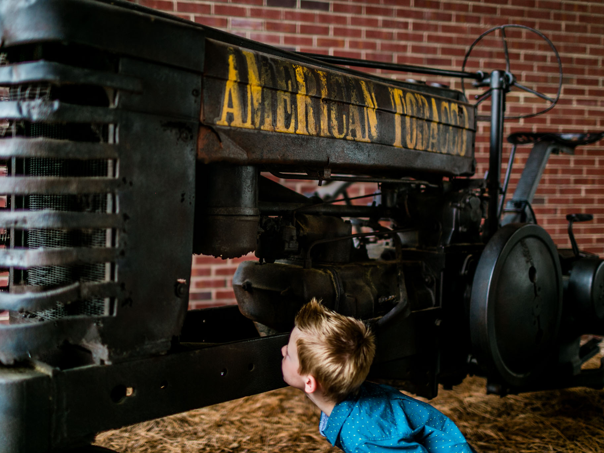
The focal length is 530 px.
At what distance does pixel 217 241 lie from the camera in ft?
4.78

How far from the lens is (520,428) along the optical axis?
2.48m

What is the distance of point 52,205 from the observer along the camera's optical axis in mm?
1307

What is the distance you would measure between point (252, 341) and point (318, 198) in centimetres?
77

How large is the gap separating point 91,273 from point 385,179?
3.85ft

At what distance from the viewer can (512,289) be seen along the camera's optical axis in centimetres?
211

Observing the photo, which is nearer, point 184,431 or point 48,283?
point 48,283

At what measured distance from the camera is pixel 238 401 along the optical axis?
111 inches

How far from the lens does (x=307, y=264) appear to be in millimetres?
1869

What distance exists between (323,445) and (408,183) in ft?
3.88

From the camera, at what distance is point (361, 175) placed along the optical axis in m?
2.43

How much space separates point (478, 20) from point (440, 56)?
0.42 meters

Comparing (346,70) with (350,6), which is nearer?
(346,70)

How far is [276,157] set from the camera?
4.90 feet

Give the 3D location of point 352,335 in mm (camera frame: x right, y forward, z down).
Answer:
(141, 1467, 301)

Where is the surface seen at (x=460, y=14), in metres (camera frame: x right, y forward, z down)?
(1.19, 4.00, -1.60)

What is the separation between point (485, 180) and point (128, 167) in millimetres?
1803

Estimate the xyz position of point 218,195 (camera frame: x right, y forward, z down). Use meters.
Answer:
(-0.23, 1.46, -0.09)

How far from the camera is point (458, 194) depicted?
234 centimetres

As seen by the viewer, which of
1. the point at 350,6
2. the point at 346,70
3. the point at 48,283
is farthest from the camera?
the point at 350,6

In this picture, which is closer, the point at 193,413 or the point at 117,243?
the point at 117,243

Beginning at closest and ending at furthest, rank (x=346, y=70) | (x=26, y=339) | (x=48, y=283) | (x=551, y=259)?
(x=26, y=339), (x=48, y=283), (x=346, y=70), (x=551, y=259)

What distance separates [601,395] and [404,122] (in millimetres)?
2098
